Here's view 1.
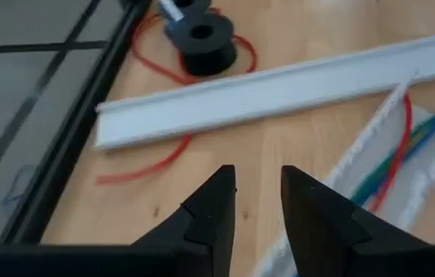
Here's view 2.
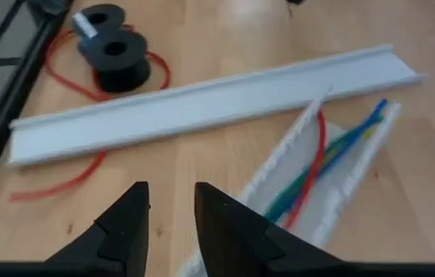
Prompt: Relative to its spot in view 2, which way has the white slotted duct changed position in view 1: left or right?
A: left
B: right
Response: B

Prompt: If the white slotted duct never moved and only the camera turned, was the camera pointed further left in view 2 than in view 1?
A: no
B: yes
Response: A

